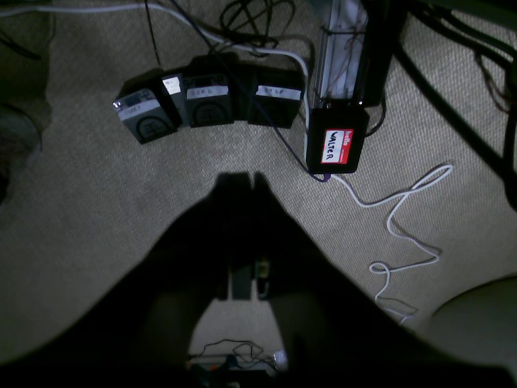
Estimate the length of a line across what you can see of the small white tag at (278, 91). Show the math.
True size ≈ 7.1 cm
Edge pixels: (257, 89), (300, 95)
Size in the image = √((300 - 257)² + (95 - 89)²) = 43 px
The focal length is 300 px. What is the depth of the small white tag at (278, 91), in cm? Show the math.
Depth = focal length · true size / size in the image = 300 · 7.1 / 43 = 49.5 cm
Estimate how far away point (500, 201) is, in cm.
62.4
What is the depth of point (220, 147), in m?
0.576
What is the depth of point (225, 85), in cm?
47.9
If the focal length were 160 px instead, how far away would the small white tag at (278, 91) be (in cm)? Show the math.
Depth = focal length · true size / size in the image = 160 · 7.1 / 43 = 26.4 cm
